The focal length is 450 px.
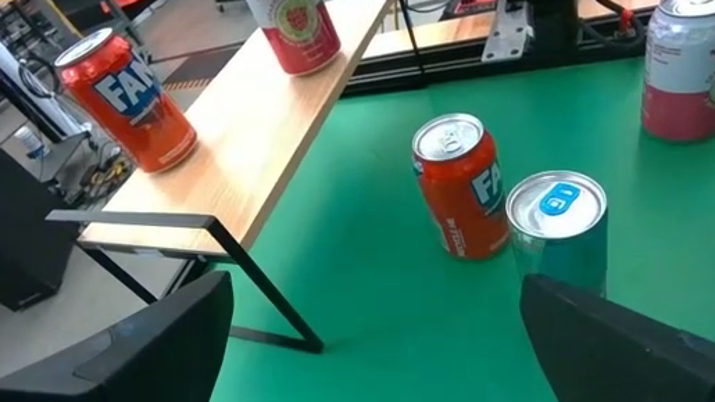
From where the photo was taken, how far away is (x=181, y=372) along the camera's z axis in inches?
3.06

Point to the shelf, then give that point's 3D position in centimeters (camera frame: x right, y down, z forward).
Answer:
(264,140), at (-8.3, -5.3, 39.7)

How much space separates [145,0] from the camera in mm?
5168

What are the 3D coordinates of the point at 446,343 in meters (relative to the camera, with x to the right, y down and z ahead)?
(0.072, 0.116, 0.367)

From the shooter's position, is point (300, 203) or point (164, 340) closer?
point (164, 340)

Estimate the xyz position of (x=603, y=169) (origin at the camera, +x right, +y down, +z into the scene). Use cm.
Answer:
(23.2, -2.9, 43.5)

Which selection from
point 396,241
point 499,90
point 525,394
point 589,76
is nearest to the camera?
point 525,394

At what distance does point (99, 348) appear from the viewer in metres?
0.065

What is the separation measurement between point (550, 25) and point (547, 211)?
0.375 m

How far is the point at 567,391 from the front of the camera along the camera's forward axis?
0.090 metres

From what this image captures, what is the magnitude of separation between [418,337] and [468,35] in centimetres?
49.5

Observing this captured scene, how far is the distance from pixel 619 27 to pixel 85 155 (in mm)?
3497

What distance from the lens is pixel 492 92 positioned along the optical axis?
0.582 metres

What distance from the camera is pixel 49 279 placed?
7.022ft

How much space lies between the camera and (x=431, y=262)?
1.405ft

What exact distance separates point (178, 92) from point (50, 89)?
862mm

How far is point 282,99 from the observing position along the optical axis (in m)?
0.439

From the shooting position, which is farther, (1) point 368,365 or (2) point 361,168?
(2) point 361,168
